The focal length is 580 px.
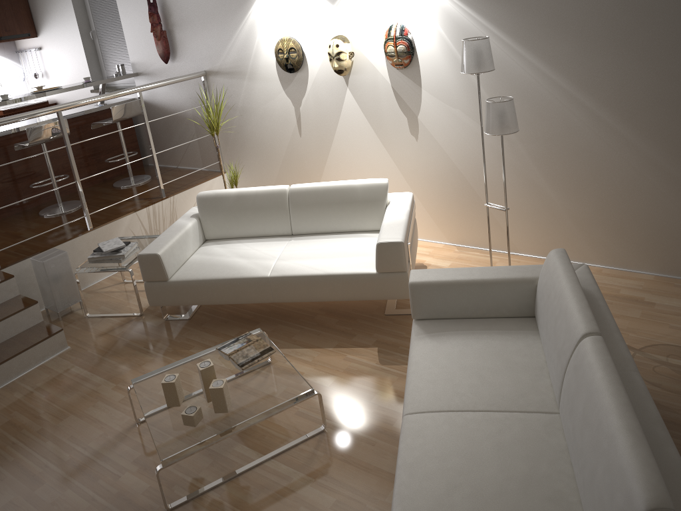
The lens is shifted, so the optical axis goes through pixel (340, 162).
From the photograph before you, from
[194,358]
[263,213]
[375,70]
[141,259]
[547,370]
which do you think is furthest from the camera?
[375,70]

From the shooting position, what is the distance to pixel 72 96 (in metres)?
7.27

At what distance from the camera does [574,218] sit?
4.01 metres

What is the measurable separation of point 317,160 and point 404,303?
175cm

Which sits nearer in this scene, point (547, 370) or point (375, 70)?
point (547, 370)

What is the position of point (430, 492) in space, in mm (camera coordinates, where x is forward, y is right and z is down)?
(1938, 300, 1099)

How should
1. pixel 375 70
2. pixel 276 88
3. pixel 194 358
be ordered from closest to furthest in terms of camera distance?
pixel 194 358
pixel 375 70
pixel 276 88

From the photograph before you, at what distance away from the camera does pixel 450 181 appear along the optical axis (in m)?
4.49

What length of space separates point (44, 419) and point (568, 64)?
3747 mm

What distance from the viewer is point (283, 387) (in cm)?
281

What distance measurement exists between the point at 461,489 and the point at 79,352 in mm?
2866

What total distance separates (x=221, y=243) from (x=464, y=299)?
2.03 meters

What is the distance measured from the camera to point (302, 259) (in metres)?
3.83

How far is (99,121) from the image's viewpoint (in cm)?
590

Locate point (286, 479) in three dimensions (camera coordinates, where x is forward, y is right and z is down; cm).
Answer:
(259, -24, 141)

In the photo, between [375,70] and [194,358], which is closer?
[194,358]

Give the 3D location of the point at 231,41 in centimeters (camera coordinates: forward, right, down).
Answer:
(540, -101, -112)

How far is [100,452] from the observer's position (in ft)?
9.56

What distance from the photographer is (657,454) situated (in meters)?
1.74

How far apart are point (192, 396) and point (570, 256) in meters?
2.71

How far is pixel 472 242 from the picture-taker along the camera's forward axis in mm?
4538

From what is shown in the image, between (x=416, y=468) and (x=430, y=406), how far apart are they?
0.32m

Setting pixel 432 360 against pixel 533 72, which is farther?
pixel 533 72
